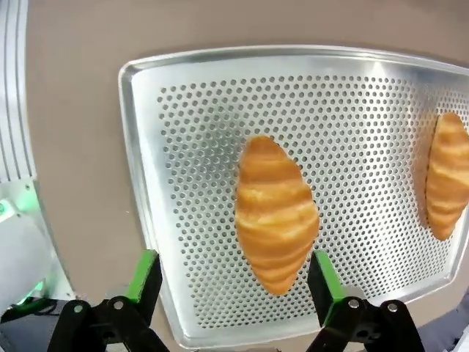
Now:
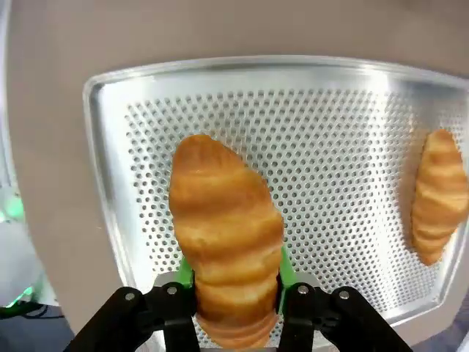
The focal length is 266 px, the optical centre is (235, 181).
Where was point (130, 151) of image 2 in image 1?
[162, 132]
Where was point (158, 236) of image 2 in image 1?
[189, 217]
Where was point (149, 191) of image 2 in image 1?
[182, 172]
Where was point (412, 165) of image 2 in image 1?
[425, 145]
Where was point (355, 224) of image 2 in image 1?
[375, 200]
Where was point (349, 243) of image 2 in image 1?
[369, 219]
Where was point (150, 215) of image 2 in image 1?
[182, 195]
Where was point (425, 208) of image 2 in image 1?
[438, 184]
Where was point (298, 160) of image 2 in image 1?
[325, 139]
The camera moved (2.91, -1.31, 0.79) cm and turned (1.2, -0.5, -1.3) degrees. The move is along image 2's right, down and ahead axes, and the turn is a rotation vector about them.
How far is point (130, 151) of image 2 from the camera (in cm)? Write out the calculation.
In image 1: (162, 132)
Lens distortion: too large to triangulate
Depth by eye ≈ 20.6 cm
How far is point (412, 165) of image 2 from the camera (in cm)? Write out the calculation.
In image 1: (425, 145)
Lens distortion: too large to triangulate
Depth by eye ≈ 22.3 cm
